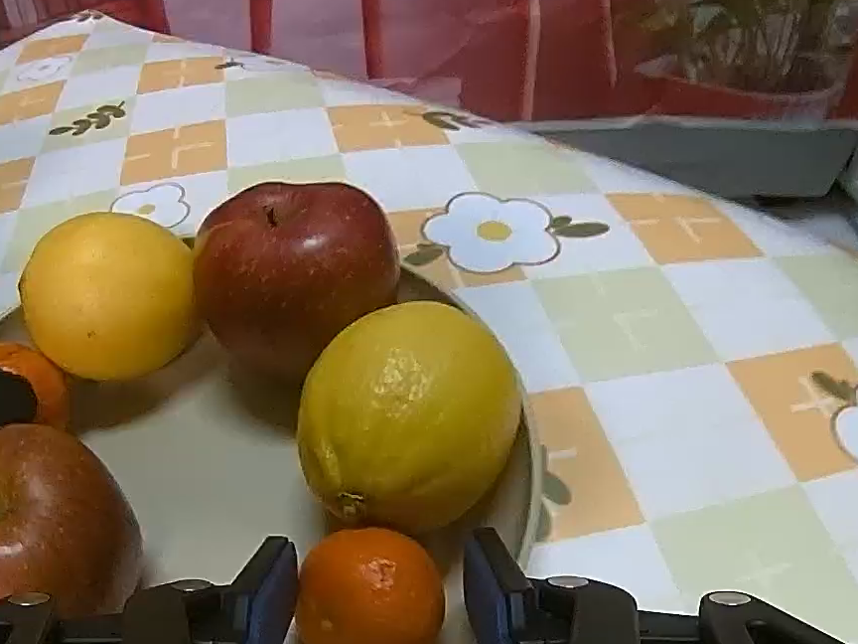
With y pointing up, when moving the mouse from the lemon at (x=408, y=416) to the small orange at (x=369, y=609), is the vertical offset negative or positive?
negative
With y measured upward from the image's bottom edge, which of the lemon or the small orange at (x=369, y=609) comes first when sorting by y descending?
the lemon
